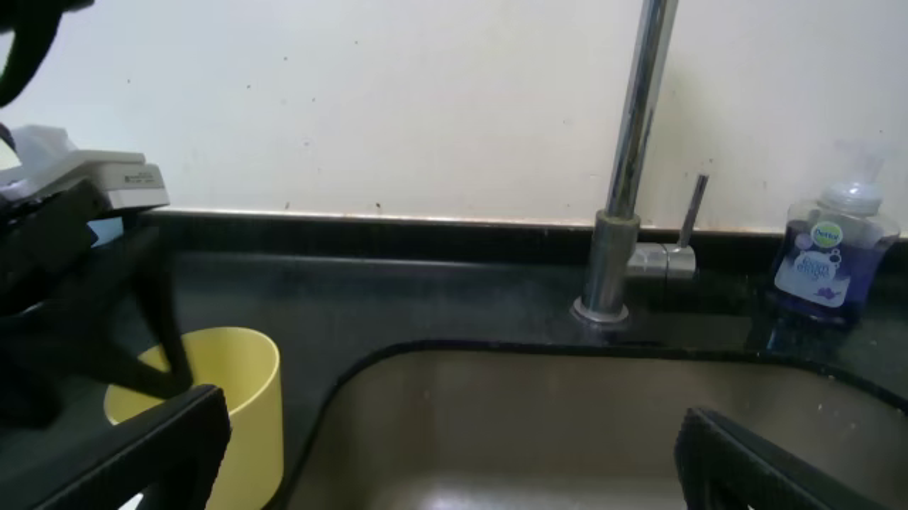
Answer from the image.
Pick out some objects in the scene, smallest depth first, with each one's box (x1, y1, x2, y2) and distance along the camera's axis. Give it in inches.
- yellow cup: [104, 327, 284, 510]; 10.6 in
- chrome faucet: [573, 0, 708, 323]; 15.5 in
- metal sink: [288, 351, 908, 510]; 16.1 in

